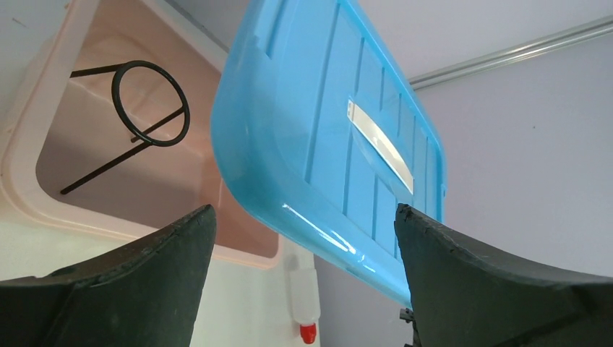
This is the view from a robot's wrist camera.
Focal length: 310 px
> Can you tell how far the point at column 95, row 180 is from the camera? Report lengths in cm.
Roughly 34.8 cm.
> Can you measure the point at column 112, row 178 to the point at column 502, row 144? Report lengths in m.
My estimate is 0.775 m.
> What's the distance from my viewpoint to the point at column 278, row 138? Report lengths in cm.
Somewhere near 16.2 cm.
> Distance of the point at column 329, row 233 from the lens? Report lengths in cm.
It's 17.9 cm away.
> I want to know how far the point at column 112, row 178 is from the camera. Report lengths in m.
The depth is 0.366 m.
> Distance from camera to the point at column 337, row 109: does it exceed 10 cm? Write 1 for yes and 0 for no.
1
